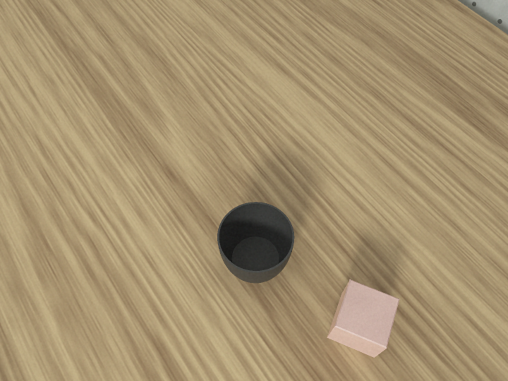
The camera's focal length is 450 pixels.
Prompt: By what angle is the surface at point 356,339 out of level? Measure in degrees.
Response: 89

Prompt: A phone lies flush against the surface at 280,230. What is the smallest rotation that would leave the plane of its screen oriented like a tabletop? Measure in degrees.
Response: 81

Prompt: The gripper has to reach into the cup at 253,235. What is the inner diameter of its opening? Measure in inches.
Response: 2.5

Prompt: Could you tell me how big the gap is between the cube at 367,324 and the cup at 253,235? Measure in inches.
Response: 2.2

